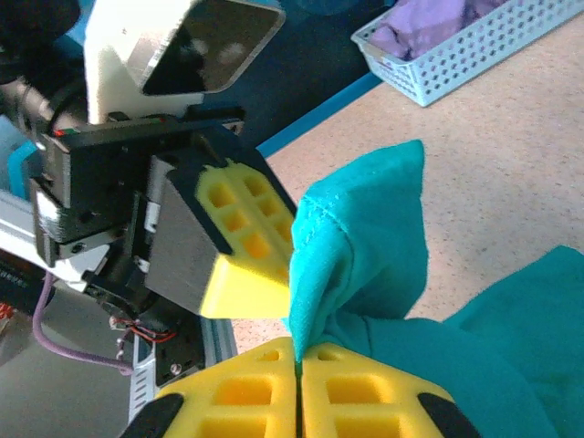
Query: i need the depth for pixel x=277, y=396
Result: about 6.3 cm
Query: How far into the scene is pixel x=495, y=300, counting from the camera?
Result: about 32.3 cm
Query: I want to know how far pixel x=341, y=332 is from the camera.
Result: about 9.6 cm
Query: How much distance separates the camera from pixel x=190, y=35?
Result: about 11.0 cm
